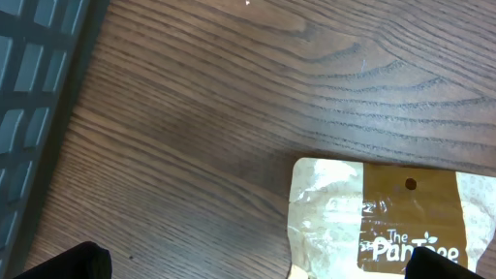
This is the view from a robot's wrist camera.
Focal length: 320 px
Relative to the jaws, the side-to-side position of the snack bag at pixel 372,211 is 72 millimetres right.
Looking down the gripper's axis, the fingertips are behind the snack bag at pixel 372,211 by 84 millimetres.
